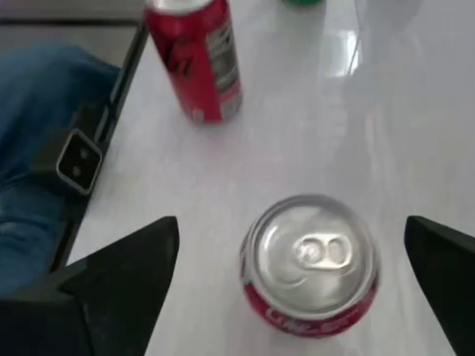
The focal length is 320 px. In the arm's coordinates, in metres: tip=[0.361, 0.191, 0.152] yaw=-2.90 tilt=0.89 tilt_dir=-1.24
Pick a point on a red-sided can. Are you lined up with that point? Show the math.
Red-sided can: at (310, 266)
Going straight down, the gripper lands at: (298, 259)
Error right in the image ~ 0.004 m
Error up in the image ~ -0.003 m
Image right, in the arm's axes = (cos(yaw), sin(yaw)) = (cos(-2.90), sin(-2.90)) = (-0.971, -0.239)
Image up, in the arm's axes = (-sin(yaw), cos(yaw)) = (0.239, -0.971)
Move = error right * image right + error up * image up = 0.004 * (-0.971, -0.239) + (-0.003) * (0.239, -0.971) = (-0.005, 0.002) m
Goal = tip + move = (0.361, 0.191) + (-0.005, 0.002) = (0.356, 0.193) m
Length of the move = sqrt((-0.005)**2 + 0.002**2) = 0.005 m
Lined up (within 0.02 m)? 0.005 < 0.02, so yes
